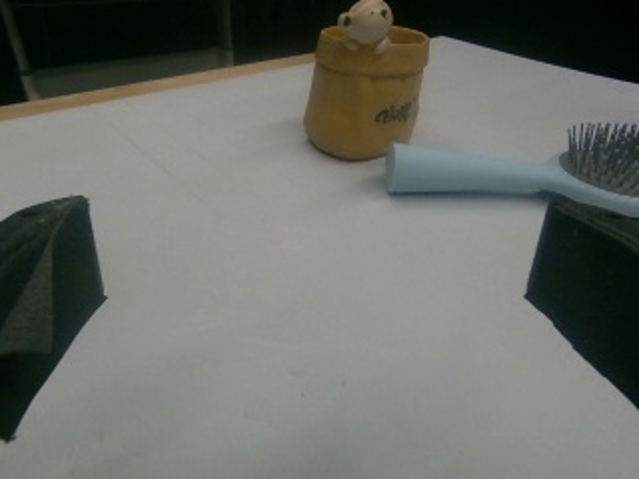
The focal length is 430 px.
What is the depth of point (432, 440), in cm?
14.2
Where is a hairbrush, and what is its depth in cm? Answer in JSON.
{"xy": [636, 170], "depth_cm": 26.6}
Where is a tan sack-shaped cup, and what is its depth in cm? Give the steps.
Location: (362, 108)
Endpoints: (353, 158), (373, 49)
Apparent size = sqrt((373 - 353)^2 + (158 - 49)^2) = 111 px
True size: about 7.1 cm
Distance from the camera = focal length * true size / apparent size = 430 * 7.1 / 111 = 27.5 cm
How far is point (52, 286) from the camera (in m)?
0.073
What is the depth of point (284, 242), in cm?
22.7
